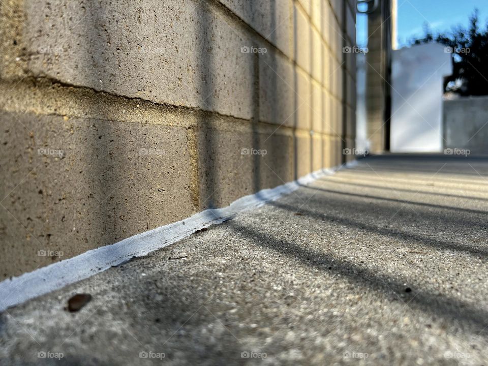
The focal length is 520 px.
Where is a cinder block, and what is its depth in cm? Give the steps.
Location: (241, 162)
Endpoints: (198, 175), (292, 147)
Size in pixels = √((292 − 198)² + (175 − 147)²) = 98 px
True size ≈ 20.0 cm
Depth = focal length × true size ÷ size in pixels = 520 × 20.0 ÷ 98 = 106.1 cm
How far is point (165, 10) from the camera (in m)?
0.83
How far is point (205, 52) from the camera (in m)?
0.94
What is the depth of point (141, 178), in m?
0.80
